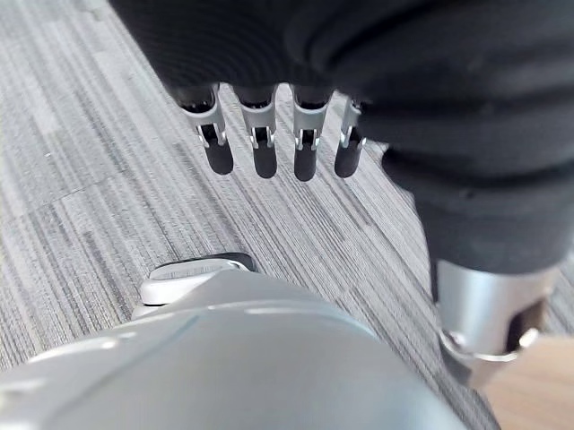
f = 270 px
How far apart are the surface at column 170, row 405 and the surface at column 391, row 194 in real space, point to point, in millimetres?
656
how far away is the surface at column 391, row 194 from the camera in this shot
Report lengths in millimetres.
678
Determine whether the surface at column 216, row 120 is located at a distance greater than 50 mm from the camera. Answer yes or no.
yes
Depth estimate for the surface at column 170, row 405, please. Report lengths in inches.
4.1
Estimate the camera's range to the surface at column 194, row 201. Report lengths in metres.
0.592
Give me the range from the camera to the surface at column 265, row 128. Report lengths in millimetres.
147
